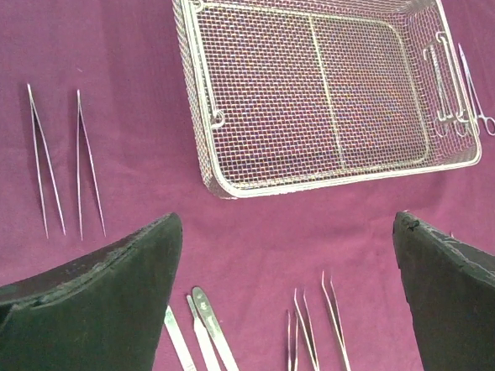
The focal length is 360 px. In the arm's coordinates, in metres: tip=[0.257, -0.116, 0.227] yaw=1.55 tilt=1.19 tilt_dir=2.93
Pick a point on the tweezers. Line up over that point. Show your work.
Tweezers: pixel (38, 156)
Spot straight below the gripper: (190, 250)
Error right in the picture ≈ -0.132 m
Error up in the picture ≈ 0.074 m
Picture right, in the arm's axes = (cos(yaw), sin(yaw)) = (cos(1.55), sin(1.55)) = (0.021, 1.000)
Picture up, in the arm's axes = (-sin(yaw), cos(yaw)) = (-1.000, 0.021)
Move = error right × picture right + error up × picture up = -0.132 × (0.021, 1.000) + 0.074 × (-1.000, 0.021) = (-0.077, -0.130) m
New position = tip + move = (0.257, -0.116) + (-0.077, -0.130) = (0.180, -0.246) m
Length of the move = √((-0.077)² + (-0.130)²) = 0.151 m
Lined up already (within 0.02 m)? 0.151 ≥ 0.02, so no
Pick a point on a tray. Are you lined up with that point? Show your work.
Tray: pixel (195, 101)
Spot straight below the gripper: (190, 250)
Error right in the picture ≈ -0.012 m
Error up in the picture ≈ 0.129 m
Picture right, in the arm's axes = (cos(yaw), sin(yaw)) = (cos(1.55), sin(1.55)) = (0.021, 1.000)
Picture up, in the arm's axes = (-sin(yaw), cos(yaw)) = (-1.000, 0.021)
Move = error right × picture right + error up × picture up = -0.012 × (0.021, 1.000) + 0.129 × (-1.000, 0.021) = (-0.129, -0.009) m
New position = tip + move = (0.257, -0.116) + (-0.129, -0.009) = (0.128, -0.125) m
Length of the move = √((-0.129)² + (-0.009)²) = 0.129 m
Lined up (within 0.02 m)? 0.129 ≥ 0.02, so no
